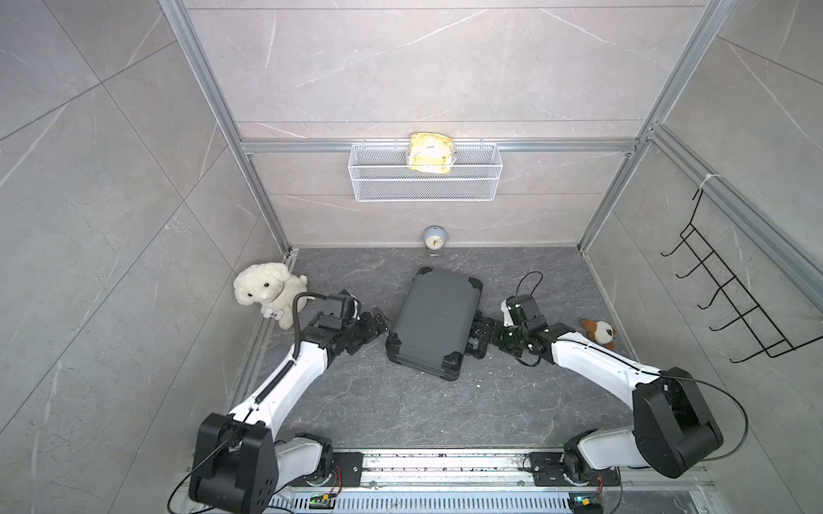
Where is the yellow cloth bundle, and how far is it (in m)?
(429, 151), 0.871 m
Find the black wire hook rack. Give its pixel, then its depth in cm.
(773, 343), 59.2 cm
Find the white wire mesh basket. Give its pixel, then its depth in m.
(376, 171), 0.918 m
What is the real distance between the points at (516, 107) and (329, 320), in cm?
75.2
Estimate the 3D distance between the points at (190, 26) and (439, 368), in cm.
101.2
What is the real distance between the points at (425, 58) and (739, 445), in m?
0.95
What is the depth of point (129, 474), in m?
0.61
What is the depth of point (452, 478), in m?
0.74
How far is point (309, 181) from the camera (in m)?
1.05
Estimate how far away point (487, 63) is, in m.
0.78
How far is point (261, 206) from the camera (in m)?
1.08
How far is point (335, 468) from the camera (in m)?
0.74
